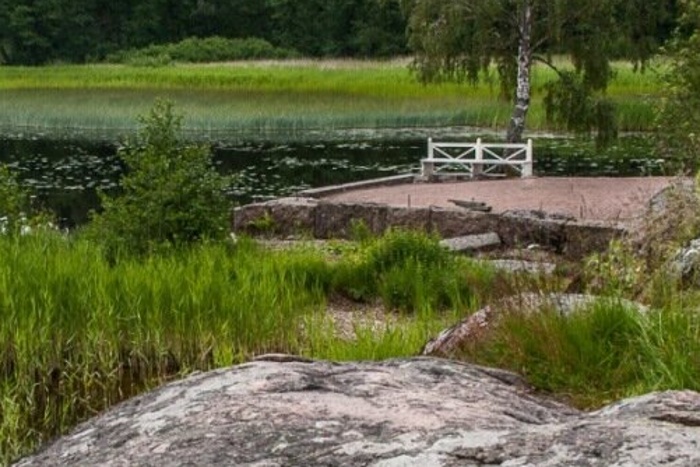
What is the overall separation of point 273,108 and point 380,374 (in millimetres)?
38288

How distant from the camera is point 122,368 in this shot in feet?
30.5

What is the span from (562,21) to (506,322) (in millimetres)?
22367

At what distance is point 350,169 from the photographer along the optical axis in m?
27.1

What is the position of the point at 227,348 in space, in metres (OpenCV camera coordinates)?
(-1.00, 0.94, 8.97)

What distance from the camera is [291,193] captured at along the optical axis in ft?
71.3

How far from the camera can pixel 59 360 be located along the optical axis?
9.08 meters

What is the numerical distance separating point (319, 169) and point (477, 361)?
23197 mm

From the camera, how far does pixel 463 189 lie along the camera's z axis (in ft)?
67.8

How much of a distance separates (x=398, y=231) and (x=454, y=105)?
1129 inches

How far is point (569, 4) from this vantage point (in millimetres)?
26086

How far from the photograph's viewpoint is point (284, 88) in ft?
159

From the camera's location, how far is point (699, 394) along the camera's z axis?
7.93ft

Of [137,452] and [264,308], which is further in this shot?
[264,308]

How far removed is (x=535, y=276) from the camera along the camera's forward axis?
635cm

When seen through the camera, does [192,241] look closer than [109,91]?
Yes

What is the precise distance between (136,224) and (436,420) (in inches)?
432

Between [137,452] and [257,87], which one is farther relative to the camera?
[257,87]

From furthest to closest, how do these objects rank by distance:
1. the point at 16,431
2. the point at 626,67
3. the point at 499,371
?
the point at 626,67 > the point at 16,431 > the point at 499,371

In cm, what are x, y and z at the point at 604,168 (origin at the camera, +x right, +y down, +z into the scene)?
(611, -155, 2769)

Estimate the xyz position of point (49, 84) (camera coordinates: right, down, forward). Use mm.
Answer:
(-14893, -7409, 54592)

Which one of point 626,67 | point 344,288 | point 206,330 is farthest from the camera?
point 626,67

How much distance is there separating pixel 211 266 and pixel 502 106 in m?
29.2
